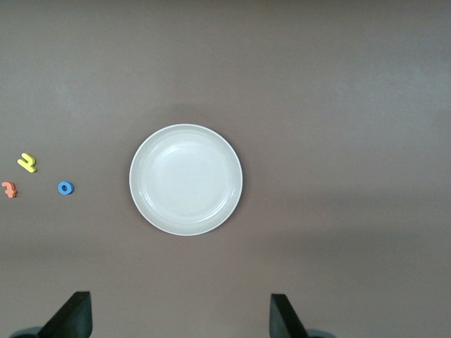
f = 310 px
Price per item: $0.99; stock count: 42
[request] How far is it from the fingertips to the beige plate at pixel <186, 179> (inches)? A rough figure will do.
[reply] 16 inches
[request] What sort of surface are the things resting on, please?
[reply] A plain, smooth greyish surface.
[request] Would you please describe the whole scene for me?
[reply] A round white plate sits near the middle of a plain, greyish surface. To its left are three small colourful pieces, one yellow, one orange-red and one blue and ring-shaped. Two dark gripper fingers reach in from the bottom edge.
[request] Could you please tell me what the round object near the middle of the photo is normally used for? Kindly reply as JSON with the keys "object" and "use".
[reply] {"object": "plate", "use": "serving or holding food"}
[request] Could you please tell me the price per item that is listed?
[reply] The listed price per item is $0.99.
